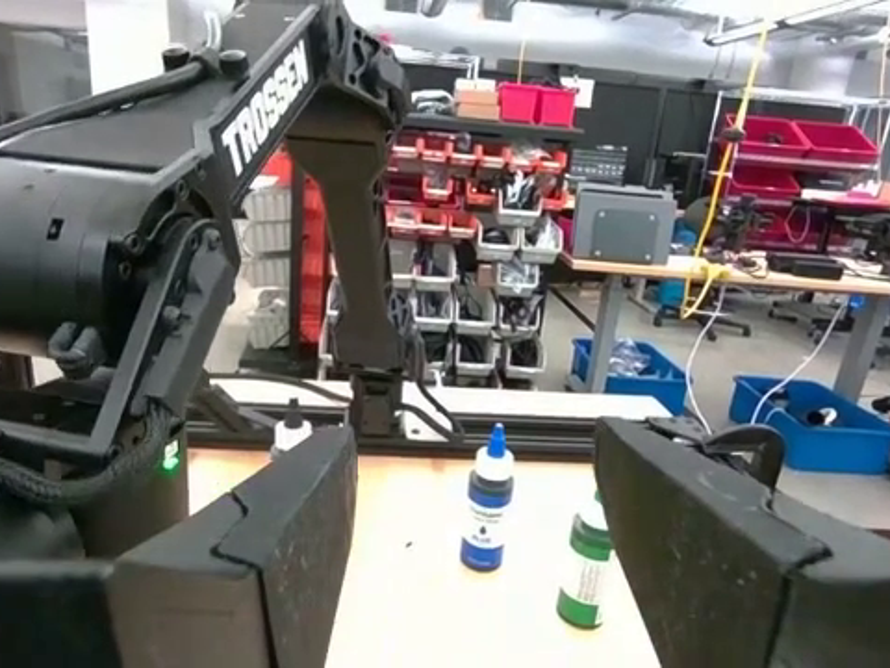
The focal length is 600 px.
Q1. Looking down the gripper's axis, how far ahead of the tips is the blue bottle at pixel <486, 501>? Answer in centimetres. Return JSON.
A1. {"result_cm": 27.3}

Q2. From the wrist camera, does the blue bottle at pixel <486, 501> show up left or right of the gripper? Return JSON.
A2. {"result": "right"}

